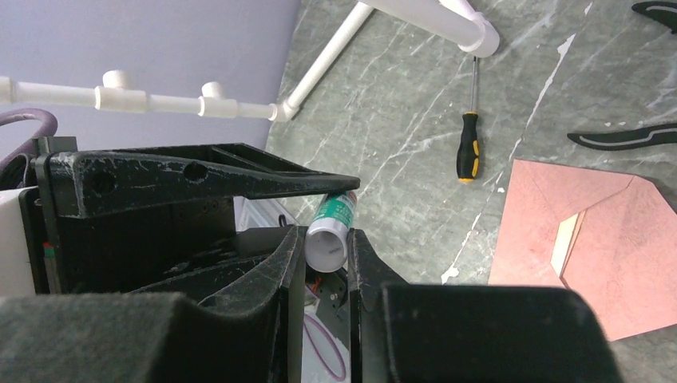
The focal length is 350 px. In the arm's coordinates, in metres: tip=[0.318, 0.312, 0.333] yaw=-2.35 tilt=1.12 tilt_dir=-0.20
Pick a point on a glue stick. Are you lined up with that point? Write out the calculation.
Glue stick: at (332, 221)
Spot straight below the gripper: (567, 205)
Offset right in the picture: about 0.006 m (as if seen from straight overhead; perspective puts the point's pixel left of the landing spot)
Offset up in the picture: about 0.006 m (as if seen from straight overhead; perspective puts the point's pixel below the landing spot)
Picture right, in the arm's axes = (cos(yaw), sin(yaw)) = (cos(-2.35), sin(-2.35)) = (-0.703, -0.711)
Picture up, in the arm's axes = (-sin(yaw), cos(yaw)) = (0.711, -0.703)
Move = offset right * picture right + offset up * picture up = 0.006 * (-0.703, -0.711) + 0.006 * (0.711, -0.703) = (0.000, -0.008) m
New position = tip + move = (0.318, 0.312) + (0.000, -0.008) = (0.318, 0.304) m
Length of the move = sqrt(0.000^2 + (-0.008)^2) = 0.008 m
Lined up (within 0.02 m)? 0.008 < 0.02, so yes
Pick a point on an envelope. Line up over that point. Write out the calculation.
Envelope: at (595, 211)
Spot straight below the gripper: (567, 205)
Offset right in the picture: about 0.025 m
Offset up in the picture: about -0.005 m
Picture right, in the arm's axes = (cos(yaw), sin(yaw)) = (cos(-2.35), sin(-2.35)) = (-0.703, -0.711)
Picture up, in the arm's axes = (-sin(yaw), cos(yaw)) = (0.711, -0.703)
Move = offset right * picture right + offset up * picture up = 0.025 * (-0.703, -0.711) + (-0.005) * (0.711, -0.703) = (-0.021, -0.014) m
New position = tip + move = (0.318, 0.312) + (-0.021, -0.014) = (0.297, 0.298) m
Length of the move = sqrt((-0.021)^2 + (-0.014)^2) = 0.025 m
Lined up to begin with (within 0.02 m)? 0.025 >= 0.02, so no
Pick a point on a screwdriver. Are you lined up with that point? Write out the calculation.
Screwdriver: at (469, 148)
Spot straight below the gripper: (567, 205)
Offset right in the picture: about -0.099 m
Offset up in the picture: about 0.066 m
Picture right, in the arm's axes = (cos(yaw), sin(yaw)) = (cos(-2.35), sin(-2.35)) = (-0.703, -0.711)
Picture up, in the arm's axes = (-sin(yaw), cos(yaw)) = (0.711, -0.703)
Move = offset right * picture right + offset up * picture up = -0.099 * (-0.703, -0.711) + 0.066 * (0.711, -0.703) = (0.117, 0.024) m
New position = tip + move = (0.318, 0.312) + (0.117, 0.024) = (0.435, 0.336) m
Length of the move = sqrt(0.117^2 + 0.024^2) = 0.119 m
Lined up (within 0.02 m)? 0.119 >= 0.02, so no
